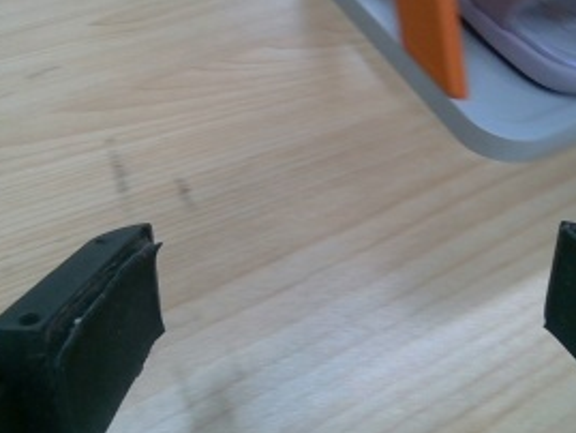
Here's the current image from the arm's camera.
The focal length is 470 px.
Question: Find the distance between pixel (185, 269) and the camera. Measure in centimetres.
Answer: The depth is 15.7 cm.

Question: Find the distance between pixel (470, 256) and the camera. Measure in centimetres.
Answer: The depth is 15.6 cm.

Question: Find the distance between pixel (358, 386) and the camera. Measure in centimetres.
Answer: The depth is 13.4 cm.

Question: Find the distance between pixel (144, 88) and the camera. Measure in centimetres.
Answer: The depth is 20.5 cm.

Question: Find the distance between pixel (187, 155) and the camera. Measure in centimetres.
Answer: The depth is 18.4 cm.

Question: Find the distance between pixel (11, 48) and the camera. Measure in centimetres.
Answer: The depth is 22.2 cm.

